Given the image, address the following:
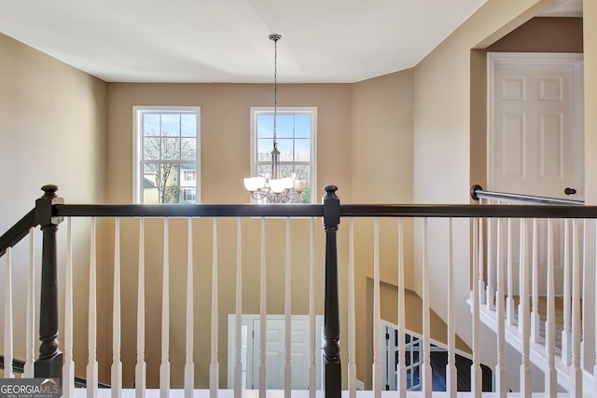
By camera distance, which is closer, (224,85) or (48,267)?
(48,267)

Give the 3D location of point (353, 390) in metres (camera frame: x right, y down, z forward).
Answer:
(0.24, 0.84, 1.38)

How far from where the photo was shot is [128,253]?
4.63 metres

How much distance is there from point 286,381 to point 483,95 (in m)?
2.84

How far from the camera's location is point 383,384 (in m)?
4.73

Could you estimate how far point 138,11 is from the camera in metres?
2.63

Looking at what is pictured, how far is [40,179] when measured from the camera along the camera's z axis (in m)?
3.45

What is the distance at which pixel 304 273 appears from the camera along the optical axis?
4609 millimetres

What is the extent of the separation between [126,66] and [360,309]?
4470mm

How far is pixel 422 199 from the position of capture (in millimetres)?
3873

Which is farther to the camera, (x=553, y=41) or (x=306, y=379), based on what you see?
(x=306, y=379)

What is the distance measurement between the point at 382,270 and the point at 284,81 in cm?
299

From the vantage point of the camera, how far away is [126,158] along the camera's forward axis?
464 cm

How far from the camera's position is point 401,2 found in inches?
100.0

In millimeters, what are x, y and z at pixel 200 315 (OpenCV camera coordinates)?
(-1461, 1731, 4652)

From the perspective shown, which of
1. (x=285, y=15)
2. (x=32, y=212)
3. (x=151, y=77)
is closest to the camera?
(x=32, y=212)

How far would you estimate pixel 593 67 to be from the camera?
1740mm

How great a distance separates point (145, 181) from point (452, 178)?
4.17 metres

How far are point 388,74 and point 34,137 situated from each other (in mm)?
4247

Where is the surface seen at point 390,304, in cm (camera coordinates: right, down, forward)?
(127, 146, 434)

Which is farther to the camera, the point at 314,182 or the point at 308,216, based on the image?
the point at 314,182

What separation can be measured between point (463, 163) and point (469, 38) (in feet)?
3.67

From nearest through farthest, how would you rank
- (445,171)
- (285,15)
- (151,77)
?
(285,15)
(445,171)
(151,77)
